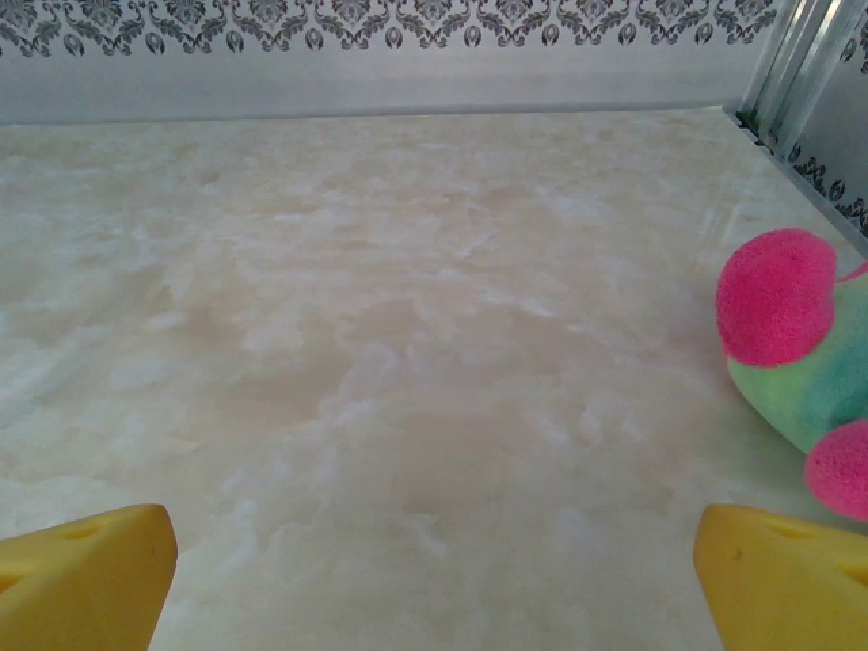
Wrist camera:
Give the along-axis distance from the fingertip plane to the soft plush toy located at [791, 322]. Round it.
~4 in
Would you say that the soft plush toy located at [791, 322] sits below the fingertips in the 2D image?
no
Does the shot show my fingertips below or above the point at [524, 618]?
above
